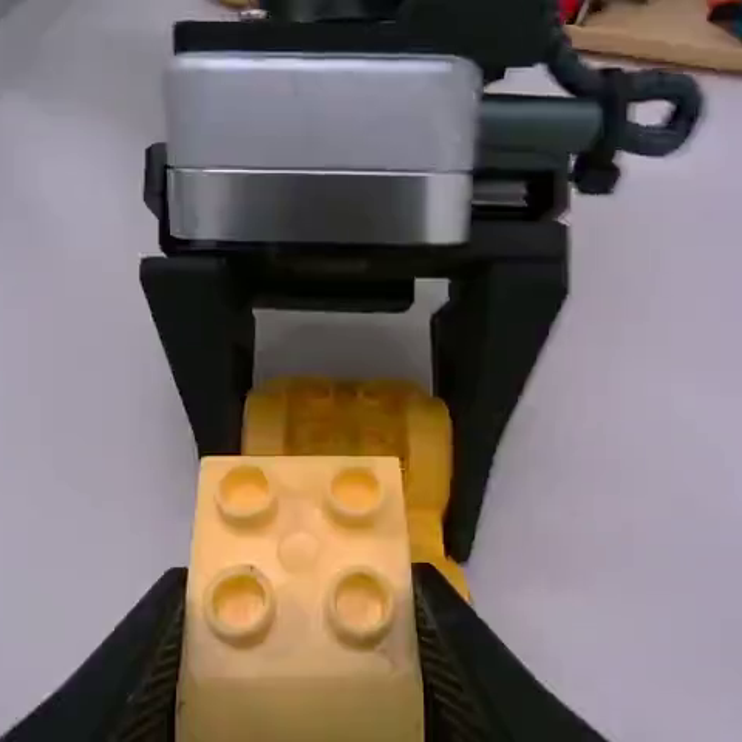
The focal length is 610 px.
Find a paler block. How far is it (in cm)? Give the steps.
Location: (302, 682)
Endpoints: (186, 597), (413, 597)
Span in the image = 413 - 186 = 227 px
Actual span ~ 3.1 cm
Depth = focal length * actual span / span in the image = 610 * 3.1 / 227 = 8.3 cm
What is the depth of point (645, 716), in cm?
15.2
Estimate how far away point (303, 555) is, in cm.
8.7
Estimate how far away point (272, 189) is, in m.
0.116
